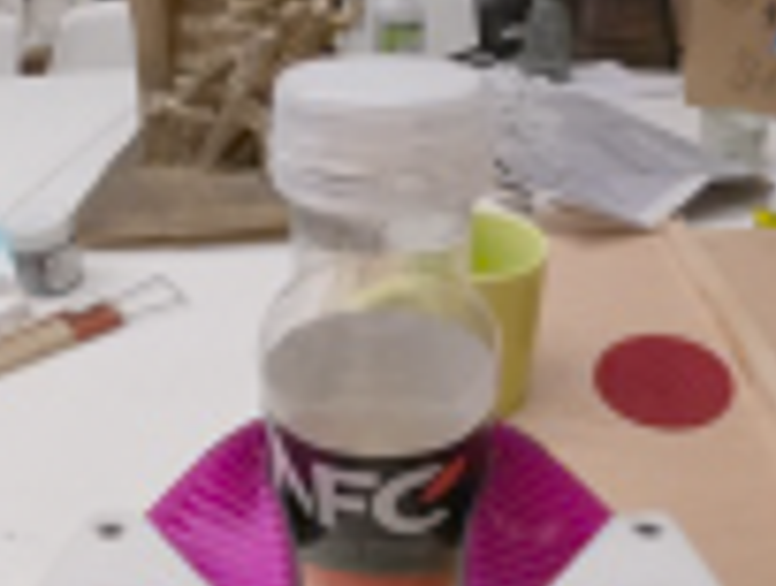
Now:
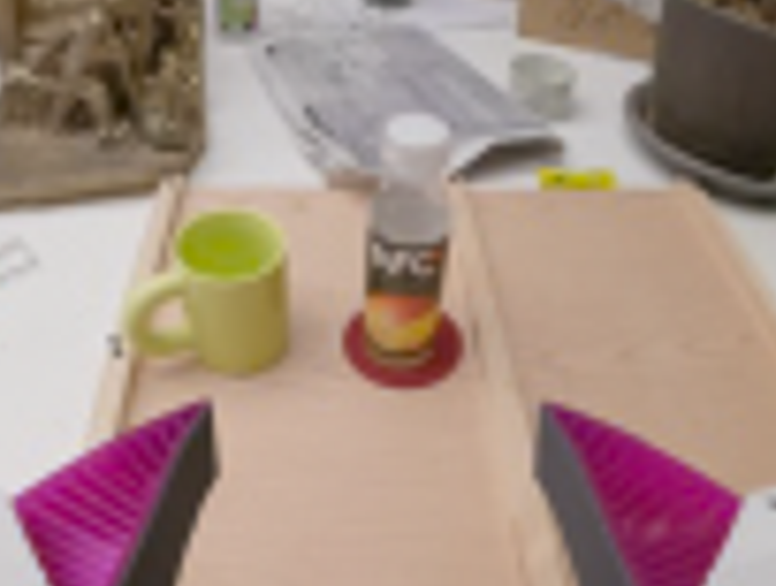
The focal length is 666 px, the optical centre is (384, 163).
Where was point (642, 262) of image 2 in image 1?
out of view
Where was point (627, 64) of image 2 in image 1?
out of view
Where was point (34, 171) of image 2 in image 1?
[183, 203]
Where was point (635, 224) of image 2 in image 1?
out of view
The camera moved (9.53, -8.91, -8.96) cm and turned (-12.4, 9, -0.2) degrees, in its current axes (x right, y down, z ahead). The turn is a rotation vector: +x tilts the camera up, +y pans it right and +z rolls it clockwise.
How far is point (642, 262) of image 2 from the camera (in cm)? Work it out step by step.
In image 1: out of view, so can't triangulate
Depth by eye ~ 58.8 cm
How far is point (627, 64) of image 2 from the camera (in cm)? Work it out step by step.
In image 1: out of view, so can't triangulate
Depth by eye ~ 97.7 cm
